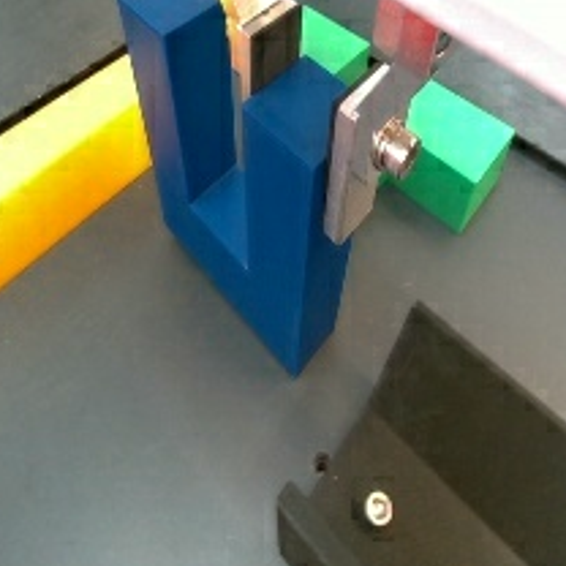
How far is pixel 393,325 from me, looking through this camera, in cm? About 21.3 cm.
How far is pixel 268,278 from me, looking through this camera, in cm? About 18.4 cm.
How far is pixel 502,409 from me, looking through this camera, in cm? About 15.8 cm.
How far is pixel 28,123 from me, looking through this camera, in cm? About 23.1 cm.
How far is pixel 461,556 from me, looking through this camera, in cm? About 15.9 cm.
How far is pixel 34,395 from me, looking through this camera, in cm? About 19.6 cm.
